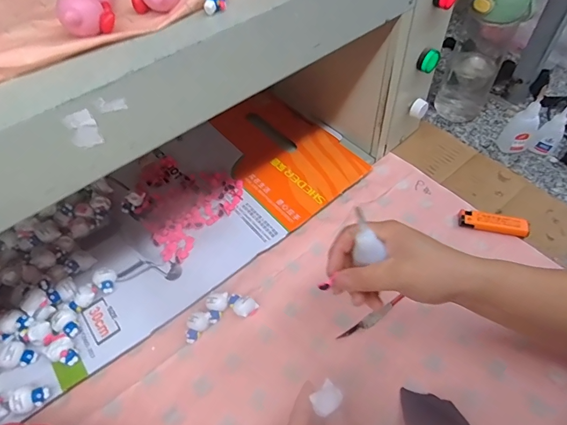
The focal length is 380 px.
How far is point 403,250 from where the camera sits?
1.023 feet

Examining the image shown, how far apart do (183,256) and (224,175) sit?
0.133 m

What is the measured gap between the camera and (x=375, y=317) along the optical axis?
41.5 cm

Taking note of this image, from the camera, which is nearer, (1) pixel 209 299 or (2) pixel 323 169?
(1) pixel 209 299

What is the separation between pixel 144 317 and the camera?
1.390 feet

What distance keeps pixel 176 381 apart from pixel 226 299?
0.097 meters

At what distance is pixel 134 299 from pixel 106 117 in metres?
0.258

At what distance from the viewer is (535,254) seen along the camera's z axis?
18.16 inches

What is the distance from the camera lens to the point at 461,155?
1.871ft

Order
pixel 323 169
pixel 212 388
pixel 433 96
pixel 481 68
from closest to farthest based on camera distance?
pixel 212 388, pixel 323 169, pixel 481 68, pixel 433 96

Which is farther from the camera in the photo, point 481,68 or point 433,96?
point 433,96

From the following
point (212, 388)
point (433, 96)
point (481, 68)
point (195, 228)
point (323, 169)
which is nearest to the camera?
point (212, 388)

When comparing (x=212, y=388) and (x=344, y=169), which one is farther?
(x=344, y=169)

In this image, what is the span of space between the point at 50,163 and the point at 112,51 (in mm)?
88

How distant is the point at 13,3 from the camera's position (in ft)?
1.001

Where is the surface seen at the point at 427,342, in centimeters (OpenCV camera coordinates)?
(15.1, 13.6, 39.8)

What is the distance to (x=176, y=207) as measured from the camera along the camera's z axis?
1.678ft

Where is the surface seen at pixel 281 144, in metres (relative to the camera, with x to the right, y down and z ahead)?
(-0.004, -0.103, 0.576)

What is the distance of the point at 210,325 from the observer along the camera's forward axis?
418 mm

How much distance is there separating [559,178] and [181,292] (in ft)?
1.759

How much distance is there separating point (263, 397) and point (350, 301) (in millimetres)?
136

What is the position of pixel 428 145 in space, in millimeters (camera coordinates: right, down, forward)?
(222, -102, 582)

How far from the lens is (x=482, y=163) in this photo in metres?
0.557
